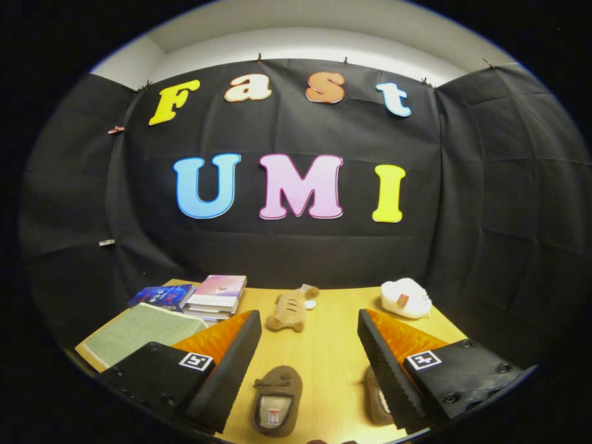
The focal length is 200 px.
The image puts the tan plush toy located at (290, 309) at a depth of 55.3 cm.
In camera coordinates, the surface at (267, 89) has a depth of 77.4 cm.
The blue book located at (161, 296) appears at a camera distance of 59.4 cm.
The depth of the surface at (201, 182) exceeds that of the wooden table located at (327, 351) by 41.0 cm.
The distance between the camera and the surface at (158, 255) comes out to 88.5 cm.
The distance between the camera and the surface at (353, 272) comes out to 88.5 cm.
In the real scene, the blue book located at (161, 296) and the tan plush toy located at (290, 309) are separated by 49.9 cm, point to point.
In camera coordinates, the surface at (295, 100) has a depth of 79.2 cm.
